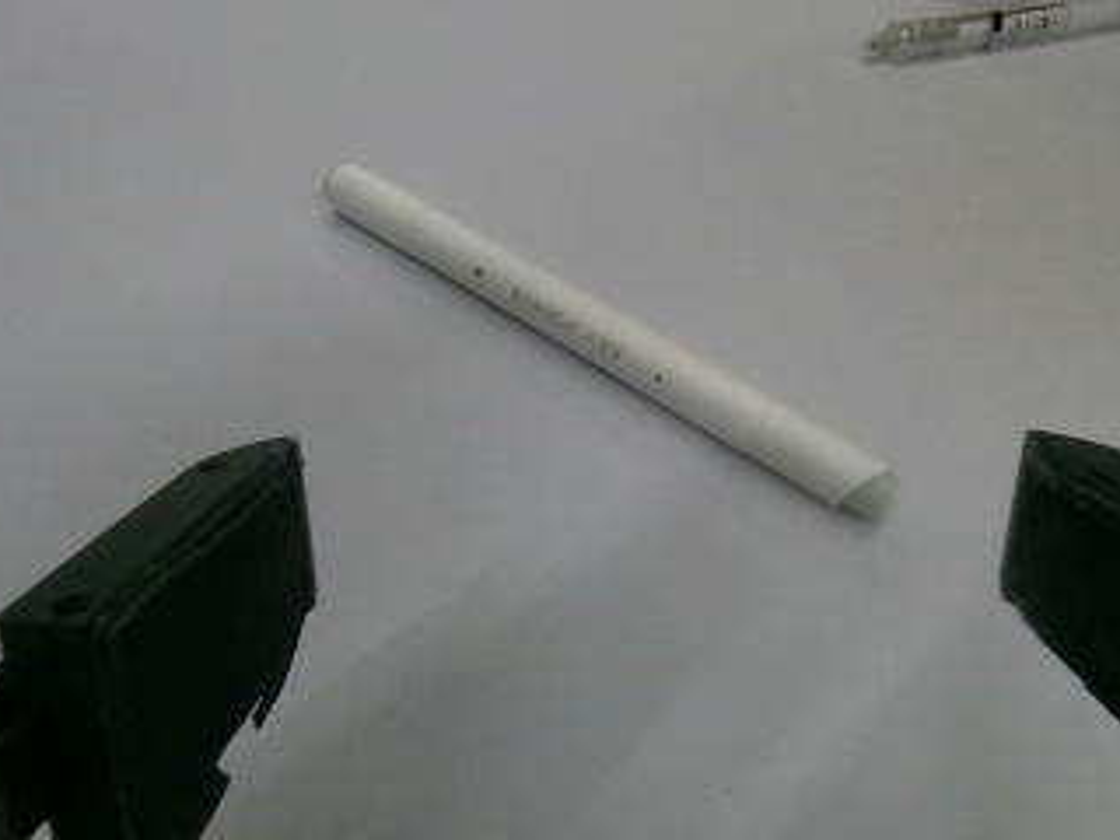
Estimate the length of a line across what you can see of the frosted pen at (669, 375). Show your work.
True span: about 14.4 cm
Opposite edges: (326, 179), (886, 499)
Apparent span = sqrt((886 - 326)^2 + (499 - 179)^2) = 645 px
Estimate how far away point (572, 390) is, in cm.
16.5
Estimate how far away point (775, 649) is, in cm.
13.6
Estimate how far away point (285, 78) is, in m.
0.219
